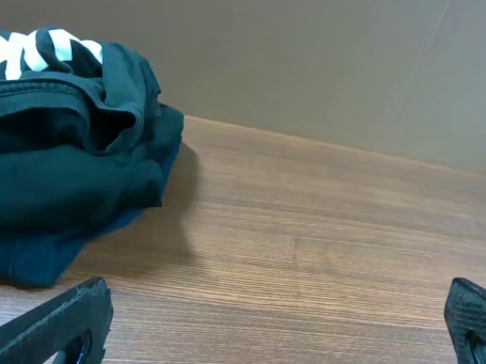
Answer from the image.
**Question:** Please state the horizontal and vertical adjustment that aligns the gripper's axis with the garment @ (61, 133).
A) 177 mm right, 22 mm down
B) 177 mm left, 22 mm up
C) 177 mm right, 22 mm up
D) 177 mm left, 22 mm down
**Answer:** D

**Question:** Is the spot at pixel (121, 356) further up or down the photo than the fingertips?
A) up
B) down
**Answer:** B

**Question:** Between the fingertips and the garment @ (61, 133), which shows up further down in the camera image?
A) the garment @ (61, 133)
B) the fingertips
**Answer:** B

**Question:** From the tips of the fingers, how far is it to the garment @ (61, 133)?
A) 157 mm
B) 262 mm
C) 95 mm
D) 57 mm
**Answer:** B

